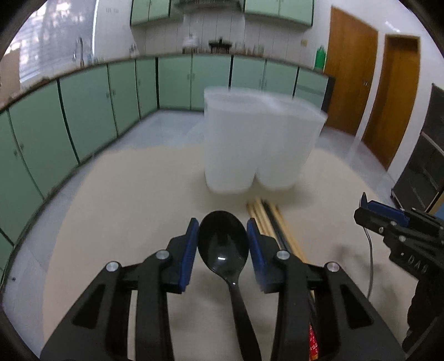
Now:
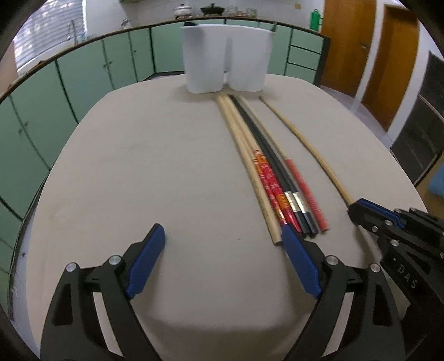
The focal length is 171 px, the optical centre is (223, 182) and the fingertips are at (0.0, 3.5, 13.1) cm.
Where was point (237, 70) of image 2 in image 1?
[270, 163]
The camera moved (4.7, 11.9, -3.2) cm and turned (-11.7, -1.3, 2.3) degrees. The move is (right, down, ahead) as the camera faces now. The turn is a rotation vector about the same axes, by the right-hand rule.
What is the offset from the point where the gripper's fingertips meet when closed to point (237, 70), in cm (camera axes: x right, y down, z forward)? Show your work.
Same point in image 1: (270, 163)
Lens distortion: too large to triangulate
Depth by eye ≈ 24.1 cm
Right of the camera ≈ 2.3 cm
Down from the camera ≈ -18.6 cm
From the fingertips = (right, down, depth) − fingertips = (2.3, -18.6, 24.1) − (0.0, 3.5, 13.1) = (2.3, -22.1, 11.0) cm
Would closing now pinch that exact spot? no
